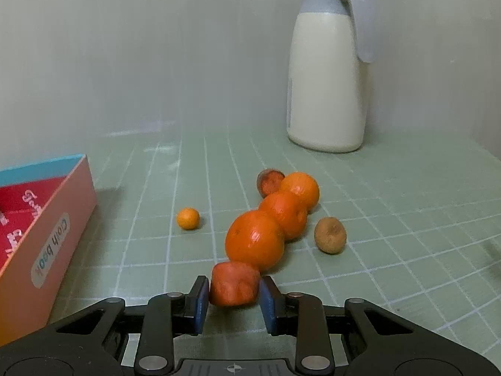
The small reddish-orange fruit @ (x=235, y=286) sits 0.156m from the camera.
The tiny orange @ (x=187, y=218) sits 0.234m from the camera.
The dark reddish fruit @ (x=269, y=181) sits 0.268m from the camera.
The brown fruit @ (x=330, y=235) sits 0.199m from the camera.
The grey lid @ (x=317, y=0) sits 0.287m from the camera.
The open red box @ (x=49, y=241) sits 0.171m from the camera.
